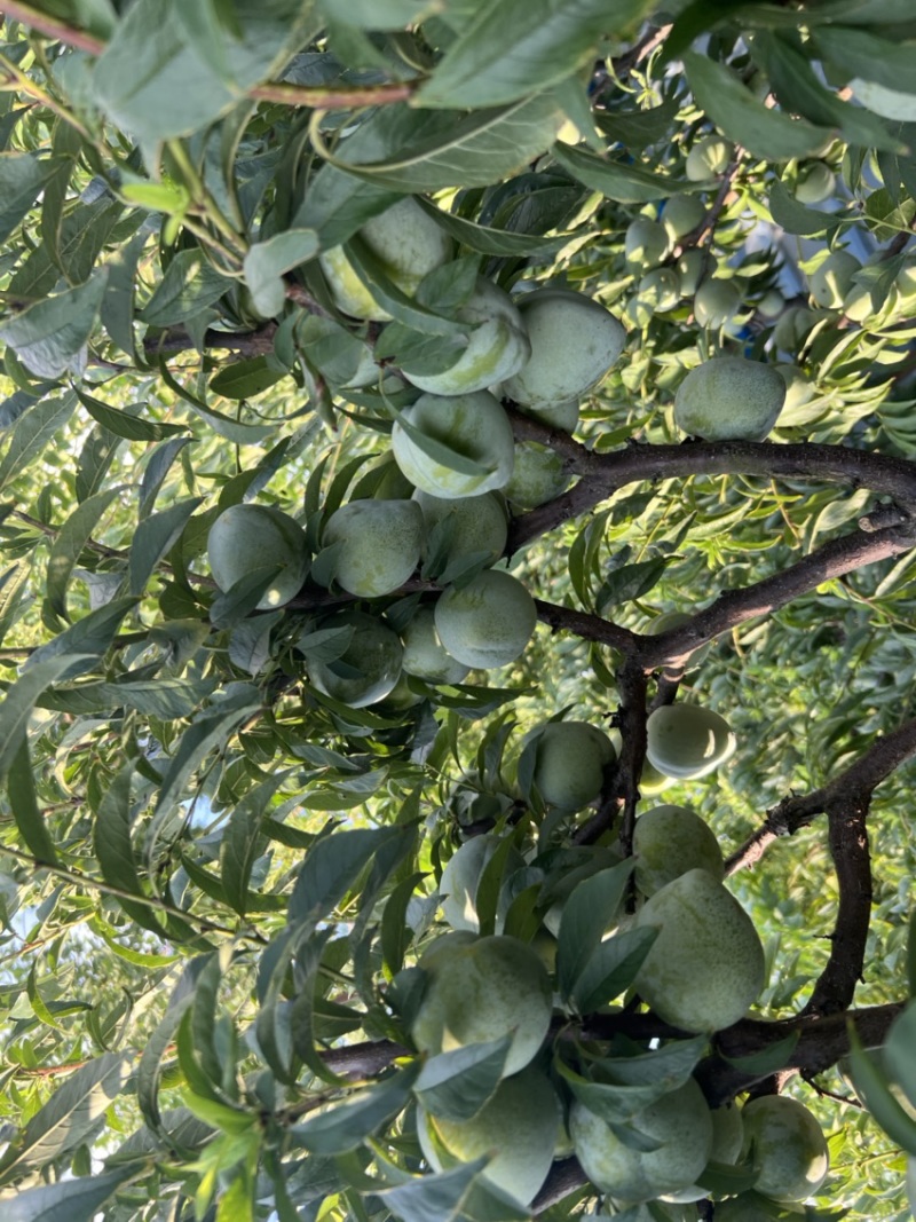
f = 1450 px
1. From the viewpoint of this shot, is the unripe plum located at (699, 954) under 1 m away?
Yep
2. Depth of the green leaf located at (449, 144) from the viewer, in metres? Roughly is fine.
The green leaf located at (449, 144) lies at roughly 0.41 m from the camera.
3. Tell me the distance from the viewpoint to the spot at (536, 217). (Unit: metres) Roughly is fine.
As far as I can tell, the spot at (536, 217) is 0.58 m from the camera.
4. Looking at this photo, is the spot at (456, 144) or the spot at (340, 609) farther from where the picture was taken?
Between the spot at (340, 609) and the spot at (456, 144), the one that lies farther from the camera is the spot at (340, 609).
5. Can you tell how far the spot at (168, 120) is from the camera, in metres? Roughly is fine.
Relative to the camera, the spot at (168, 120) sits at a depth of 0.35 m.
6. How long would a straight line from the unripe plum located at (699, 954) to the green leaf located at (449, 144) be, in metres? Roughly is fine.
The unripe plum located at (699, 954) and the green leaf located at (449, 144) are 0.29 m apart.
